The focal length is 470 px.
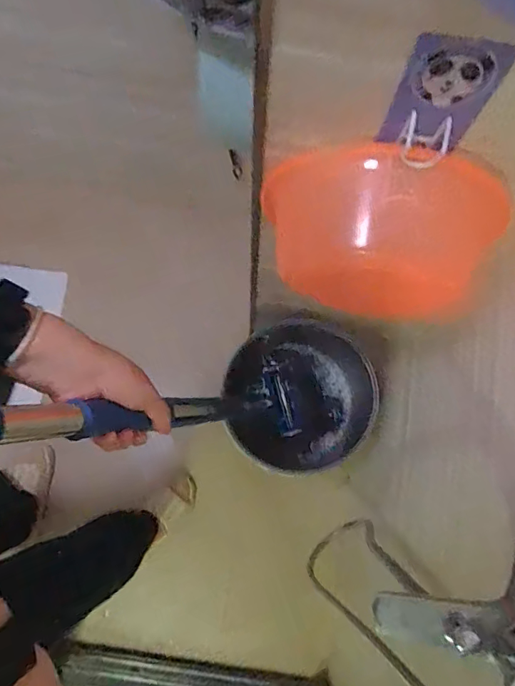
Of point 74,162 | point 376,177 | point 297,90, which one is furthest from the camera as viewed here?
point 74,162

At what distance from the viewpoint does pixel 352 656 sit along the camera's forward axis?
3.632 ft

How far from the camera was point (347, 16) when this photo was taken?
1.013ft

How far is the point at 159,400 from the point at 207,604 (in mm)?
1032

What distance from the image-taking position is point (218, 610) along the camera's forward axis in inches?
48.11

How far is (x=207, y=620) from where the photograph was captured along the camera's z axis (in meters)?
1.212

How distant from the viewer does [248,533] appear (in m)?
1.310

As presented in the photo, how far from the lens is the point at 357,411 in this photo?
1101 millimetres

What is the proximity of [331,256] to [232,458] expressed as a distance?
0.961 meters

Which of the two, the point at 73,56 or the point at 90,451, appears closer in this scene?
the point at 73,56

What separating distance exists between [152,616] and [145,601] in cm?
4.1

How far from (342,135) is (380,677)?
117.0cm

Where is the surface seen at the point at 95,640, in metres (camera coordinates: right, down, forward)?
(-0.416, 0.764, 1.176)

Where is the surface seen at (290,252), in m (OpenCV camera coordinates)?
(0.039, -0.106, 0.559)

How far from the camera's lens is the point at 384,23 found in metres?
0.310

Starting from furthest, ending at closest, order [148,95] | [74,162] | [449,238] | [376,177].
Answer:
[74,162] > [148,95] > [449,238] > [376,177]

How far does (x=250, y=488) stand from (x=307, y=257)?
3.144ft

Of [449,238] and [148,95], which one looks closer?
[449,238]

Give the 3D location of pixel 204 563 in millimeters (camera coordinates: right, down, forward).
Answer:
(-148, 618, 1290)

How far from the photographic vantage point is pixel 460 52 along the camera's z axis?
32.6cm

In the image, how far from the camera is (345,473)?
1275mm

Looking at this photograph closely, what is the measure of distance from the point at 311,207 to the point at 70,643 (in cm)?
124.2

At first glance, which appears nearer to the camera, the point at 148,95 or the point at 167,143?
the point at 148,95
